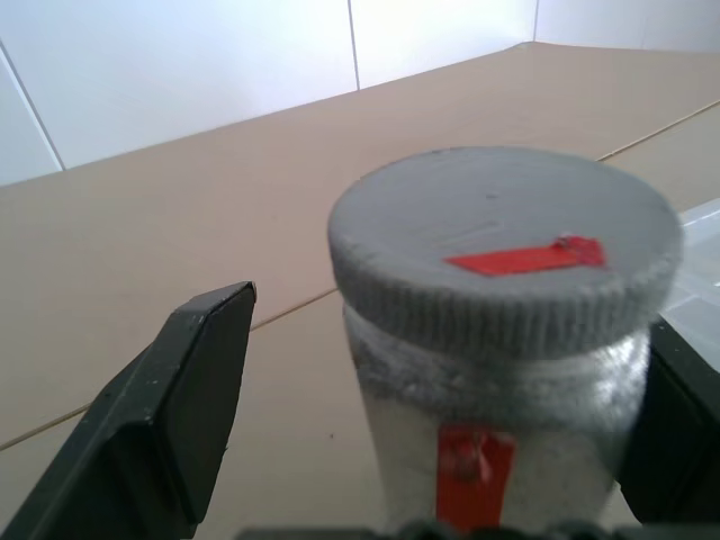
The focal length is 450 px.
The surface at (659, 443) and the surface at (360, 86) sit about 63 cm from each other.
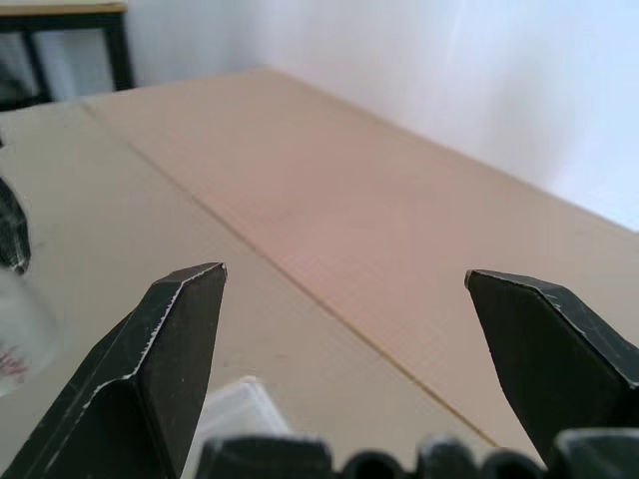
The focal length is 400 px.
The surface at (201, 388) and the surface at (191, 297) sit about 2 cm from each other.
